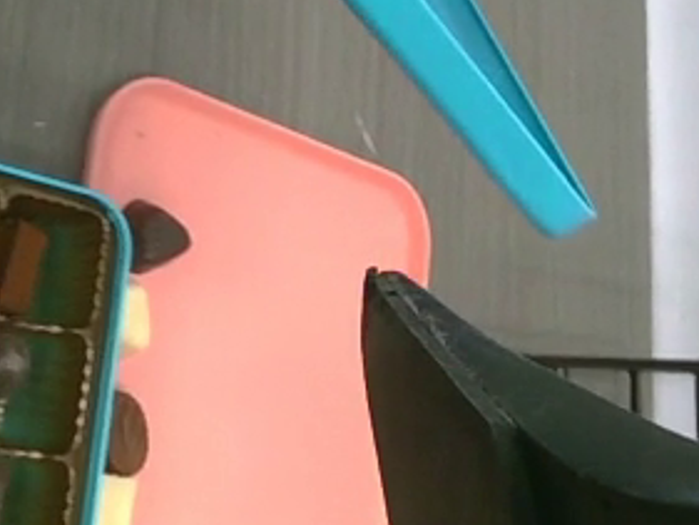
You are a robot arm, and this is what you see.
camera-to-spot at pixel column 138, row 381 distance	40.5 cm
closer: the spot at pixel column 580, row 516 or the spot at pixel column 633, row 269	the spot at pixel column 580, row 516
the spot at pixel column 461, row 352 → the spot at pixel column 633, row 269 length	66.6 cm
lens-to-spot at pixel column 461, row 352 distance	10.7 cm
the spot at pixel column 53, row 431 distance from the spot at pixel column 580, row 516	28.9 cm
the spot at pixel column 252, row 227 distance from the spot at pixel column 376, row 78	13.1 cm
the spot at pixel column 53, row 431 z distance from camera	33.3 cm
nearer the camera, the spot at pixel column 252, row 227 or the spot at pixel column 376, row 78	the spot at pixel column 252, row 227
